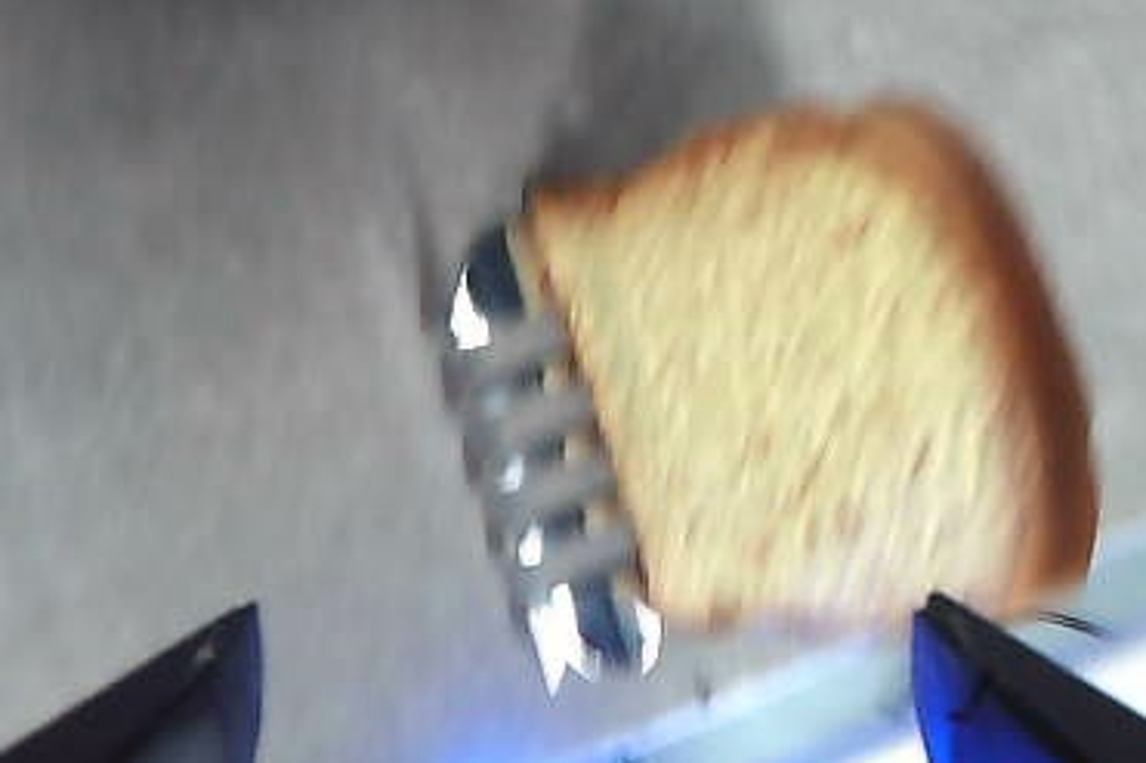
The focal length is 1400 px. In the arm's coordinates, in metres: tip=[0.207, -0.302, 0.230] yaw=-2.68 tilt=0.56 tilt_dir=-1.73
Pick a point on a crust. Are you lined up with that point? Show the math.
Crust: pixel (922, 152)
Going straight down, the gripper lands at: (284, 549)
Error right in the picture ≈ 0.101 m
Error up in the picture ≈ 0.077 m
Picture right, in the arm's axes = (cos(yaw), sin(yaw)) = (cos(-2.68), sin(-2.68)) = (-0.895, -0.445)
Picture up, in the arm's axes = (-sin(yaw), cos(yaw)) = (0.445, -0.895)
Move = error right · picture right + error up · picture up = 0.101 · (-0.895, -0.445) + 0.077 · (0.445, -0.895) = (-0.056, -0.114) m
Goal = tip + move = (0.207, -0.302) + (-0.056, -0.114) = (0.151, -0.416) m
Distance to move = √((-0.056)² + (-0.114)²) = 0.127 m
Lined up (within 0.02 m)? 0.127 ≥ 0.02, so no
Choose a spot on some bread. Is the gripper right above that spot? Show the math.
Bread: pixel (804, 307)
Going straight down, the gripper lands at: (284, 549)
Error right in the picture ≈ 0.089 m
Error up in the picture ≈ 0.051 m
Picture right, in the arm's axes = (cos(yaw), sin(yaw)) = (cos(-2.68), sin(-2.68)) = (-0.895, -0.445)
Picture up, in the arm's axes = (-sin(yaw), cos(yaw)) = (0.445, -0.895)
Move = error right · picture right + error up · picture up = 0.089 · (-0.895, -0.445) + 0.051 · (0.445, -0.895) = (-0.057, -0.085) m
Goal = tip + move = (0.207, -0.302) + (-0.057, -0.085) = (0.150, -0.387) m
Distance to move = √((-0.057)² + (-0.085)²) = 0.102 m
Lined up (within 0.02 m)? 0.102 ≥ 0.02, so no
